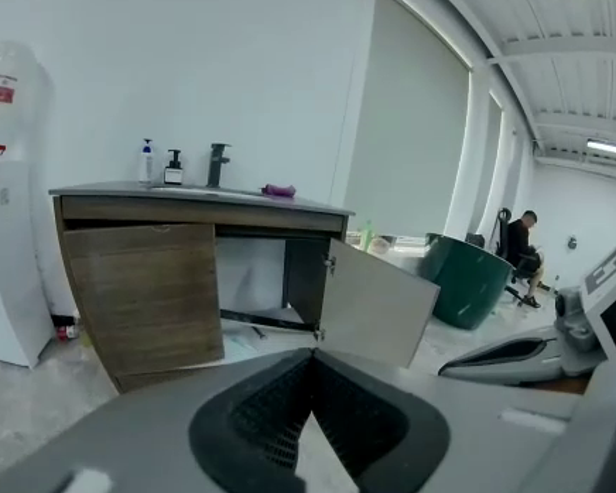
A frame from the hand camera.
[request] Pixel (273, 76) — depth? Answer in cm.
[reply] I'd say 80 centimeters.
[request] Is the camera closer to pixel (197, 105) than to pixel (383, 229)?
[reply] Yes.
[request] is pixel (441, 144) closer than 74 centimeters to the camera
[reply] No.
